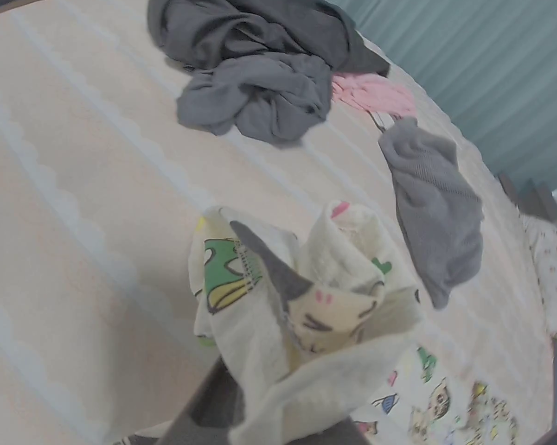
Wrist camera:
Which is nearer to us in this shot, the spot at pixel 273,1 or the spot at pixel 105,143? The spot at pixel 105,143
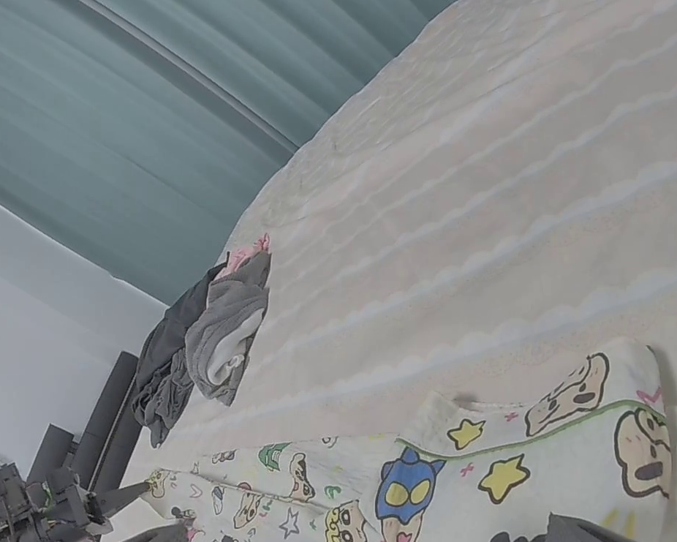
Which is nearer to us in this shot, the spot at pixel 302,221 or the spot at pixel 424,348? The spot at pixel 424,348
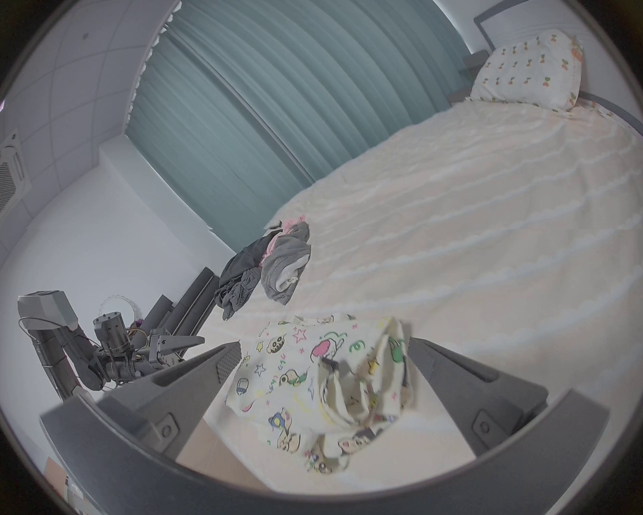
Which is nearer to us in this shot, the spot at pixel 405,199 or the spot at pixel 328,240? The spot at pixel 405,199
